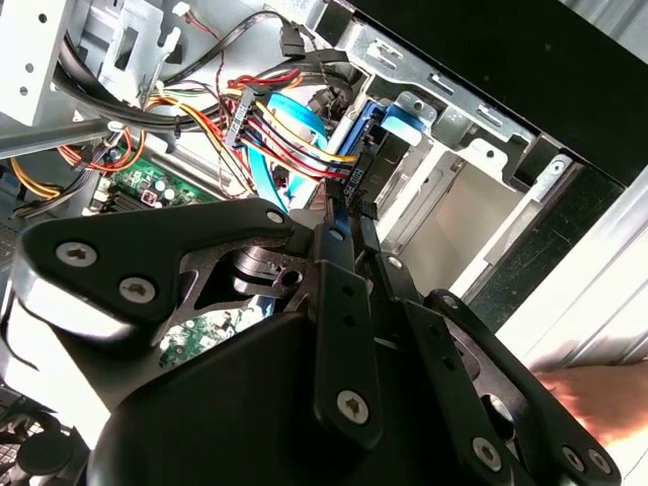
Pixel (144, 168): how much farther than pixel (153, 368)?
Around 25.9 cm
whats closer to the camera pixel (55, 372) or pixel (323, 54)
Pixel (55, 372)
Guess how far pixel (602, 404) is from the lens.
Around 35.8 cm
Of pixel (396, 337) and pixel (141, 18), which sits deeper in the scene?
Pixel (141, 18)
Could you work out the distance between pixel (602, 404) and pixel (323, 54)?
Around 38.1 cm
